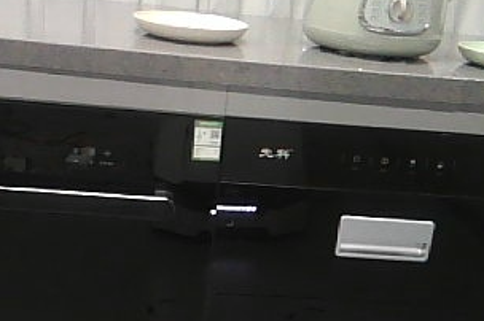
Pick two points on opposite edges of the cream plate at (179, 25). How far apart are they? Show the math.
Actual size ≈ 17.4 cm
Endpoints: (138, 24), (245, 29)
Size in the image = √((245 - 138)² + (29 - 24)²) = 107 px
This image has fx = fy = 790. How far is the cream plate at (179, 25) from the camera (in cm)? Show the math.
Depth = focal length × actual size / size in the image = 790 × 17.4 / 107 = 128.5 cm
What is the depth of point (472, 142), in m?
1.281
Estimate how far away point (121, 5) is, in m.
1.673
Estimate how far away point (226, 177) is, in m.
1.273
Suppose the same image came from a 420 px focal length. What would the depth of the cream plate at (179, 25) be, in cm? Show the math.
Depth = focal length × actual size / size in the image = 420 × 17.4 / 107 = 68.3 cm
